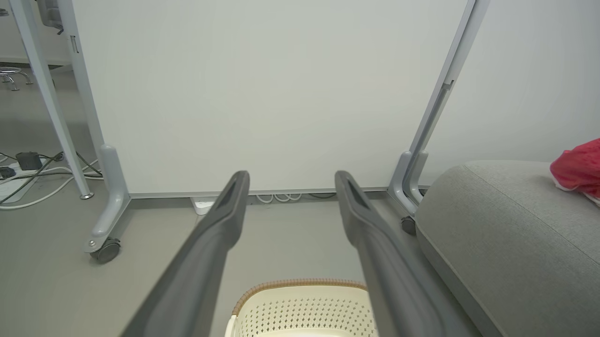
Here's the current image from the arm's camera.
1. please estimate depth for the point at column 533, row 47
Approx. 717mm
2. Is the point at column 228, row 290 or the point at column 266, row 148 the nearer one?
The point at column 228, row 290
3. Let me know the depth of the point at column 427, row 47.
Approx. 655mm
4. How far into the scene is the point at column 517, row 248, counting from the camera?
Approx. 414mm
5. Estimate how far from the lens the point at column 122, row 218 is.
Approx. 707mm
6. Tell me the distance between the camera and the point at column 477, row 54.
Approx. 699mm
